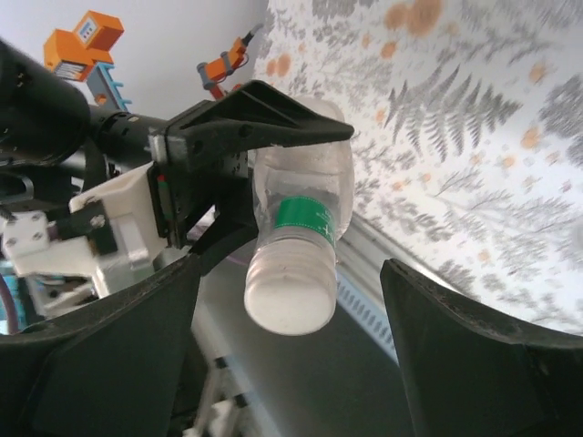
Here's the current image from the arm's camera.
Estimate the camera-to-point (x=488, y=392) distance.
6.7 cm
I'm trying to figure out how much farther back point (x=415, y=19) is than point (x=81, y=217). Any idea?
26.1 cm
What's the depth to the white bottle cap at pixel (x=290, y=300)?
14.7 cm
